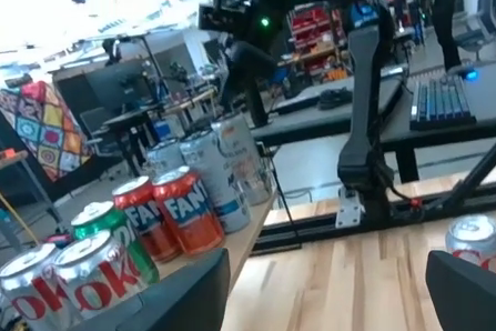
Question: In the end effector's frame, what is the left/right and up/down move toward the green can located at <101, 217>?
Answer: Left: 24.6 centimeters; down: 10.8 centimeters

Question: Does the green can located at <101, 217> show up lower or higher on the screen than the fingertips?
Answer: Higher

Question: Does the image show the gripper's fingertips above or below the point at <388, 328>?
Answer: Above

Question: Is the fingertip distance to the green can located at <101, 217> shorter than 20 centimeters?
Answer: No

